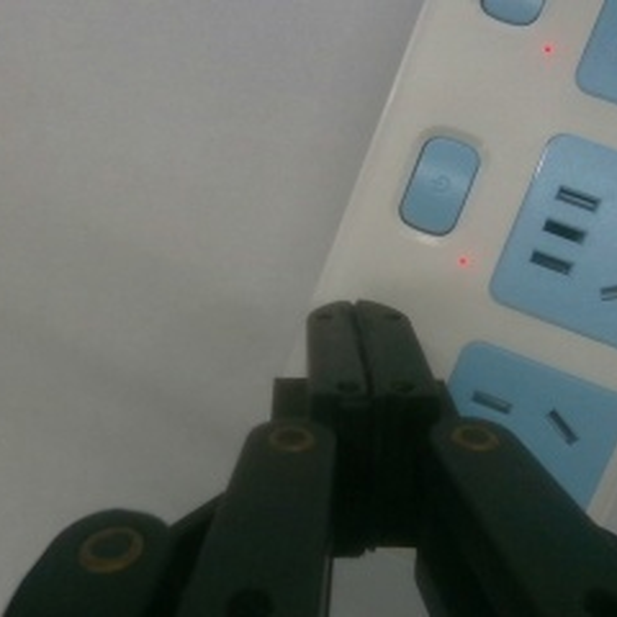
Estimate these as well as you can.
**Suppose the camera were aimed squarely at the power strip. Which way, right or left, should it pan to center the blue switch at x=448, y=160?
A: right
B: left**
B

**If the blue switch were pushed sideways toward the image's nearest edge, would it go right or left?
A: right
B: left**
A

